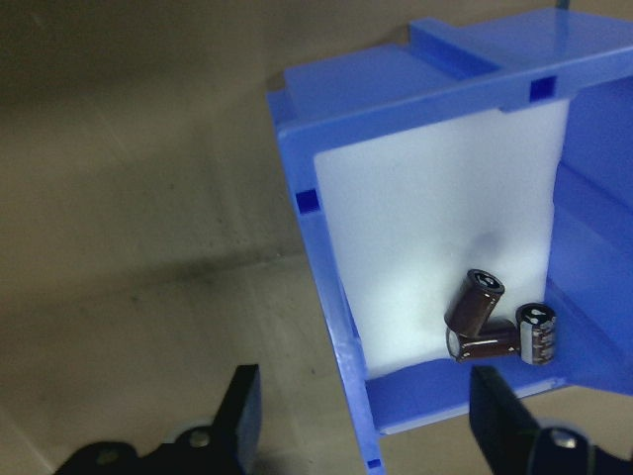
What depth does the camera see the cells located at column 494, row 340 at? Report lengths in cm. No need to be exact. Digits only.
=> 41
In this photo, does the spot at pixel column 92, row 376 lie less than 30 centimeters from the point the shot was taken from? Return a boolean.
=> false
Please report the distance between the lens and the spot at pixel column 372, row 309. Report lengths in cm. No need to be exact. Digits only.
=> 39
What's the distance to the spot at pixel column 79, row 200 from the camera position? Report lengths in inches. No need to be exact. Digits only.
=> 12
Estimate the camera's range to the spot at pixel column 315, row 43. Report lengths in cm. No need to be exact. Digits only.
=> 28
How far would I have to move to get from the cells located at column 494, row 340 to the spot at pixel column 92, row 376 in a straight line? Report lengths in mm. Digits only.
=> 347
